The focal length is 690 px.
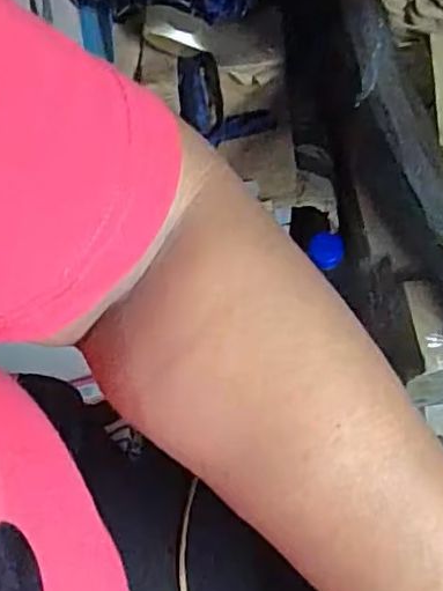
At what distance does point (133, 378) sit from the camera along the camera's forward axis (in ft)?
0.719

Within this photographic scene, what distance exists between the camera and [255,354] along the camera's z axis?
0.205 metres

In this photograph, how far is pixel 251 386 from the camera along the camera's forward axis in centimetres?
20.6

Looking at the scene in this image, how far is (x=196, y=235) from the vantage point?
21.4cm

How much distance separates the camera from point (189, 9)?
0.521 m

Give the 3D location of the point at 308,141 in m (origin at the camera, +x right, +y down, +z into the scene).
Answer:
(0.081, -0.143, 0.637)

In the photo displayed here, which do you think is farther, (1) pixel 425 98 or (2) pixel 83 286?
(1) pixel 425 98

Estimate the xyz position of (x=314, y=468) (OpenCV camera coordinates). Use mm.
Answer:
(28, 52, 206)

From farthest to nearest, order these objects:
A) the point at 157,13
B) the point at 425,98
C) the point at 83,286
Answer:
the point at 157,13 > the point at 425,98 > the point at 83,286

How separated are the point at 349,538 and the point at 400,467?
26 mm

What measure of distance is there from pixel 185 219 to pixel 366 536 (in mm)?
110

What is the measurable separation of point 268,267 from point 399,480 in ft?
0.247

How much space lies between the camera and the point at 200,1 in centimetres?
52.1

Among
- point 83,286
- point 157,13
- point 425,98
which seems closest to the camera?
point 83,286

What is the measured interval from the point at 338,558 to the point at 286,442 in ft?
0.134

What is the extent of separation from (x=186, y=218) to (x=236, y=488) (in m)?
0.089

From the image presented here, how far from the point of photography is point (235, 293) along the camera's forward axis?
0.209 metres

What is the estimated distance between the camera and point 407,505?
205mm

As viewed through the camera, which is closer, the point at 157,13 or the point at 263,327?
the point at 263,327

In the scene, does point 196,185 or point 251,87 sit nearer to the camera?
point 196,185

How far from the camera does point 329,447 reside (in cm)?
20.5

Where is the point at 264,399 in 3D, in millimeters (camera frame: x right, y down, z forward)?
(13, 31, 206)

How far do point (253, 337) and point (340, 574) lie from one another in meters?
0.079
